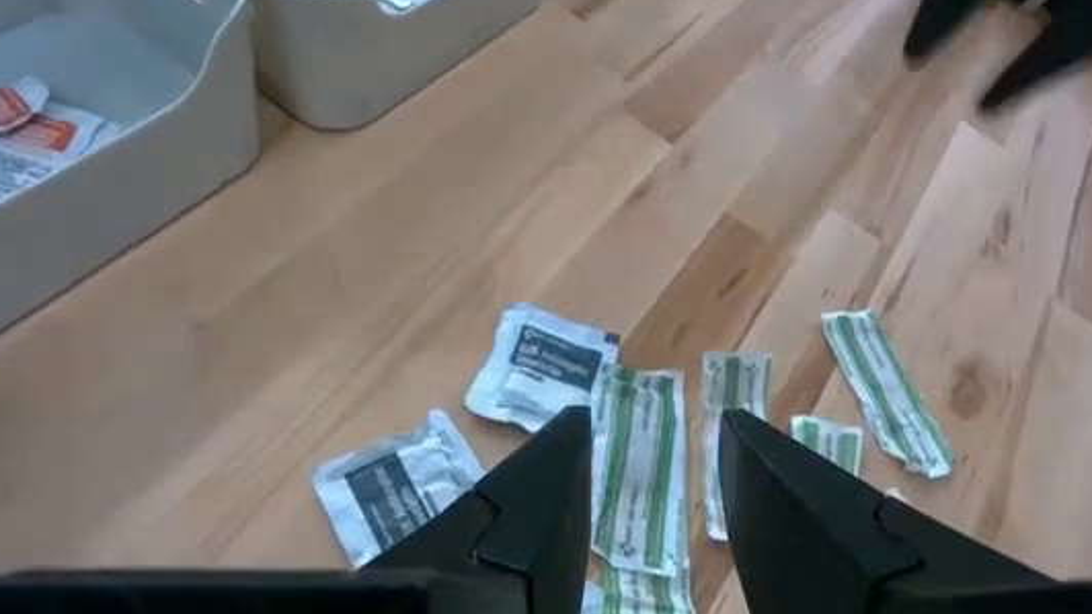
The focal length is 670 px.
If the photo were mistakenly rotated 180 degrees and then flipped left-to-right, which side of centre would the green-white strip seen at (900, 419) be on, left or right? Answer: right
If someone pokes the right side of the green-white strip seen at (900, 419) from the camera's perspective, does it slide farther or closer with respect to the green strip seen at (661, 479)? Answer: closer
